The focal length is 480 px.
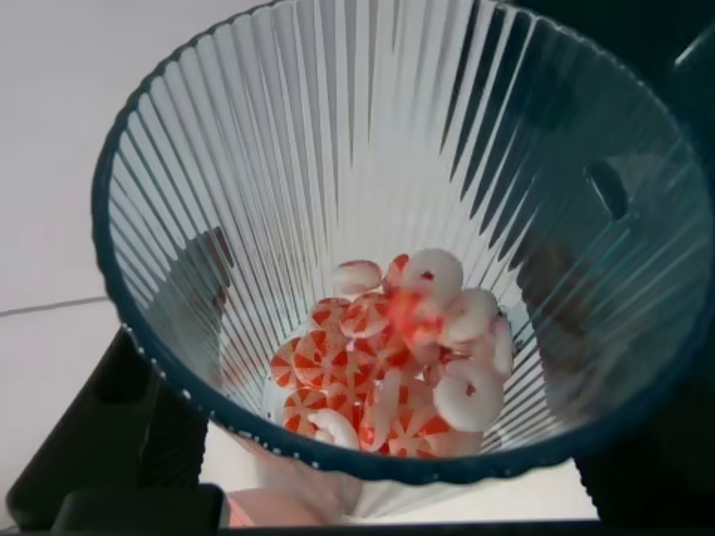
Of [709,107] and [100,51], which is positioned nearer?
[709,107]

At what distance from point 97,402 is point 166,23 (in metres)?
0.315

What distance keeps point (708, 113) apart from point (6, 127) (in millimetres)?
393

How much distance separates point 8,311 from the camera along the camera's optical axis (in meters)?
0.402

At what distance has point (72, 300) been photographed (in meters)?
0.421

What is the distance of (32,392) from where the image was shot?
18.15 inches

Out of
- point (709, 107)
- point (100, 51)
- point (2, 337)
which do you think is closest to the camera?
point (709, 107)

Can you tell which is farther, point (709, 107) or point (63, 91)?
point (63, 91)

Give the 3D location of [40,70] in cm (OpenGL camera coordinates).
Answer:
(-20.7, 12.9, -30.0)

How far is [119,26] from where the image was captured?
301 mm

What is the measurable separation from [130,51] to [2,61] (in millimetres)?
78

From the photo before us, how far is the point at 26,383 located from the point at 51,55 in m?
0.321

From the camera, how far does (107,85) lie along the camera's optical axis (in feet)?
1.043

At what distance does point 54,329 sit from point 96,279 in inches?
2.77

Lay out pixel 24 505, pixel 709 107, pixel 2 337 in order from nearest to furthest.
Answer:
pixel 24 505 < pixel 709 107 < pixel 2 337

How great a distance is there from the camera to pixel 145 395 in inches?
2.94

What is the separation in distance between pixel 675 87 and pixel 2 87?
1.223ft

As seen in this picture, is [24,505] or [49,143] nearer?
[24,505]

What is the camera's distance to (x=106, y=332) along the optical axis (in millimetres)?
461

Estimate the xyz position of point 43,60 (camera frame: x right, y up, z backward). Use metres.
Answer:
(-0.203, 0.134, -0.297)

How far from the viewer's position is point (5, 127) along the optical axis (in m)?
0.313

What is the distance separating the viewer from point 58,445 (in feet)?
0.219

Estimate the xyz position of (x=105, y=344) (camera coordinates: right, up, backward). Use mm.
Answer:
(-254, -77, -470)
